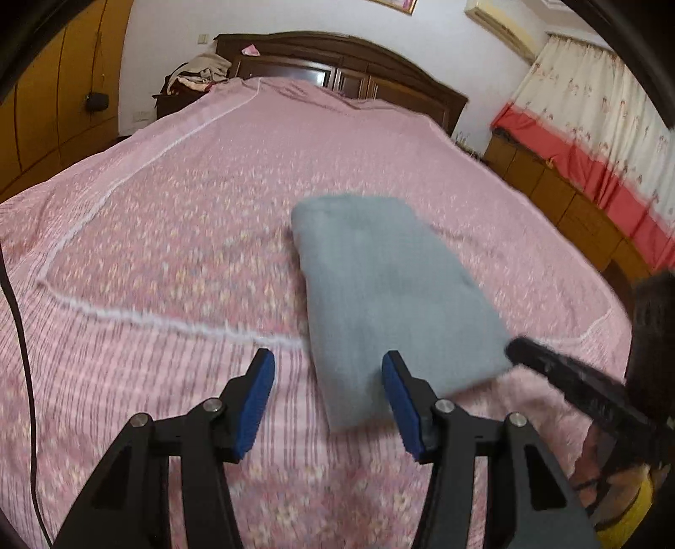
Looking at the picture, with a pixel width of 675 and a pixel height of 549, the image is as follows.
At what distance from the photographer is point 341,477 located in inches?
4.25

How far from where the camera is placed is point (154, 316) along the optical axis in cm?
13.9

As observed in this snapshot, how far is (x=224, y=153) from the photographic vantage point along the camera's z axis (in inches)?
14.18

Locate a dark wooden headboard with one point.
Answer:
(349, 63)

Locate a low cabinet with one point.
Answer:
(565, 198)

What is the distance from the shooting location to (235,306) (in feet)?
0.544

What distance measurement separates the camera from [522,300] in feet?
0.851

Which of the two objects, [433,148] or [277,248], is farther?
[433,148]

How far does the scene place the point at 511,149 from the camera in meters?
1.610

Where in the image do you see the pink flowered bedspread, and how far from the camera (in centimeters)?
(177, 210), 22.3 centimeters

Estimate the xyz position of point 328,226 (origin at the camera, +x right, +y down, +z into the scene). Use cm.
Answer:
(0.2, -5.0, 21.4)

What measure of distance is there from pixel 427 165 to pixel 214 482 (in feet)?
2.394

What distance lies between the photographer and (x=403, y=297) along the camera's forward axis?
0.183 m

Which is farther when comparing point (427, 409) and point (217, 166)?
point (217, 166)

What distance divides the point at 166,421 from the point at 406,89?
2260mm

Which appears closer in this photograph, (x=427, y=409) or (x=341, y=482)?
(x=427, y=409)

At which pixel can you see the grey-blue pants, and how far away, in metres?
(392,291), 0.184 metres

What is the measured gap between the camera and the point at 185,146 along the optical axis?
0.370 metres

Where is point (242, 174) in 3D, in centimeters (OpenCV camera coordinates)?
(-11.2, -15.1, 31.1)

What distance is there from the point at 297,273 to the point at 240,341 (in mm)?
75

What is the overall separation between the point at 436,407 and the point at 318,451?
0.079 metres
